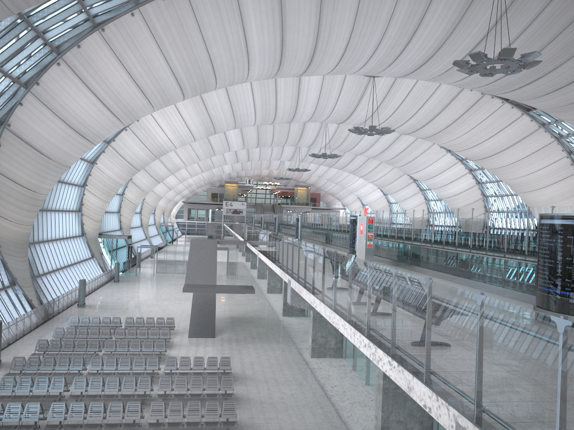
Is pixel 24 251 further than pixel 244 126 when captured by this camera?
No

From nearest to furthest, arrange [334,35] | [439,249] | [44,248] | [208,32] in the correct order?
[439,249], [208,32], [334,35], [44,248]

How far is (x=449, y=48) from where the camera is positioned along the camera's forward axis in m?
30.0

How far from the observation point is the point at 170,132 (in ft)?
148

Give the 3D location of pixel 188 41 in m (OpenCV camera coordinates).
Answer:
(-5.12, -9.03, 25.89)

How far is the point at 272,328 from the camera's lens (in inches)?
1166

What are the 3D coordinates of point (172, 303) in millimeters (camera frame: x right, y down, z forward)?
(-8339, 6495, 36338)

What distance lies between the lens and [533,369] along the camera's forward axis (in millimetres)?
3334

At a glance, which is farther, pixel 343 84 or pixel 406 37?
pixel 343 84

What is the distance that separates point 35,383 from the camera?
16.7 metres

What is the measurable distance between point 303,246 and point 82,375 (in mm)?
12101

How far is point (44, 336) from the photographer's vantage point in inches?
1007

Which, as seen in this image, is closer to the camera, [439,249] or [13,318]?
[439,249]

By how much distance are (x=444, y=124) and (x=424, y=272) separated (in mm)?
36507

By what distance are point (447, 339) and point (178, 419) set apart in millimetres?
12398

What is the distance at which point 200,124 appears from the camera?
45717 millimetres

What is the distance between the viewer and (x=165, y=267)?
170ft

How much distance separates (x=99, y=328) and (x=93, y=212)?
74.0 ft

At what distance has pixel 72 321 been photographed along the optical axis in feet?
86.6

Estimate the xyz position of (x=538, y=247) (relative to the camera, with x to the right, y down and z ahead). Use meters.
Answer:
(4.44, 0.58, 8.75)

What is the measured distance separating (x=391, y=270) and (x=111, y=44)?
2268cm

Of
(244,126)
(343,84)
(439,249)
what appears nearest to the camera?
(439,249)

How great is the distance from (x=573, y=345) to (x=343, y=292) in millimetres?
5292
